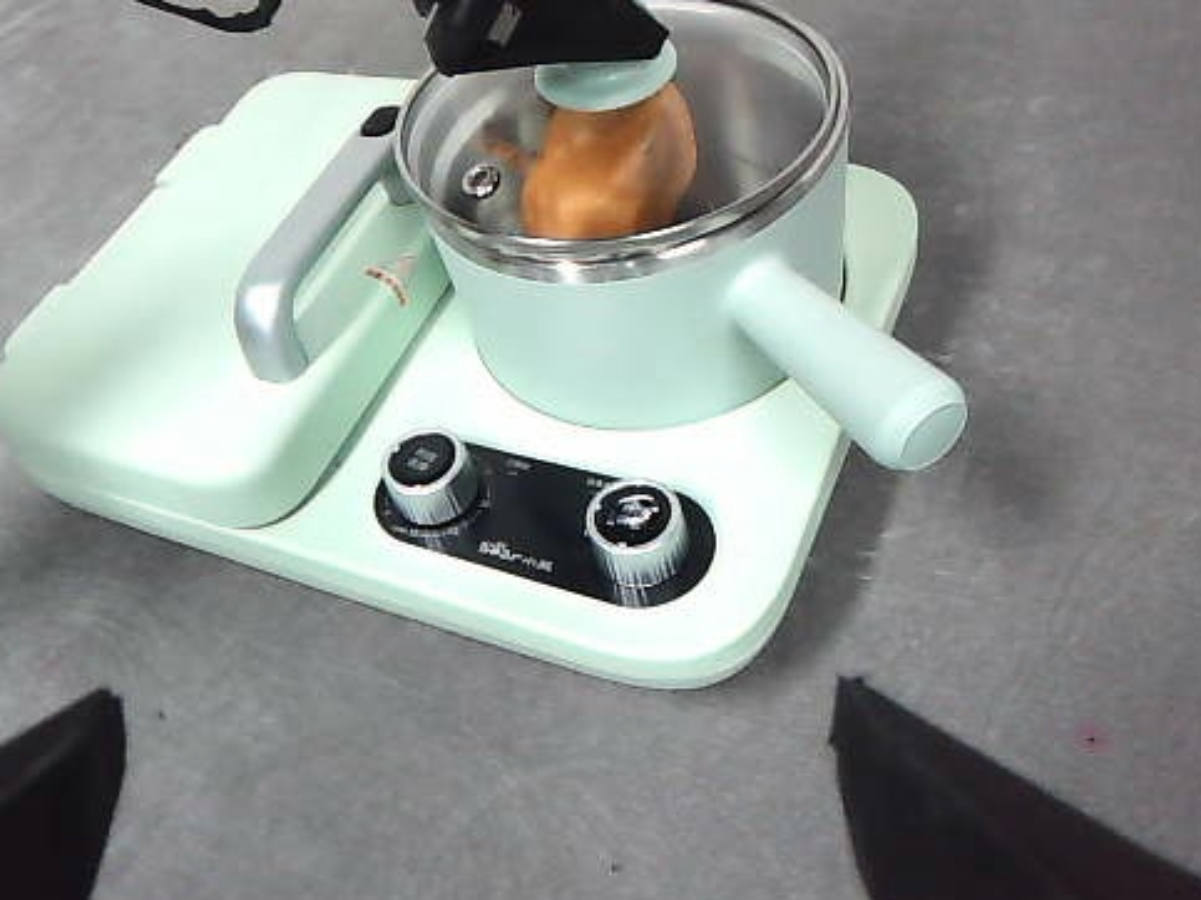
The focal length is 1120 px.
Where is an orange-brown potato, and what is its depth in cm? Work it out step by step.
Position in the image: (615, 170)
Edge pixels: (525, 186), (695, 148)
Span in the image = sqrt((695 - 525)^2 + (186 - 148)^2) = 174 px
True span ≈ 6.7 cm
Depth = focal length * true span / span in the image = 1120 * 6.7 / 174 = 43.1 cm
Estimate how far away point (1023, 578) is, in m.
0.412
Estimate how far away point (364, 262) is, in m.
0.475
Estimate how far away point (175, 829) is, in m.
0.434
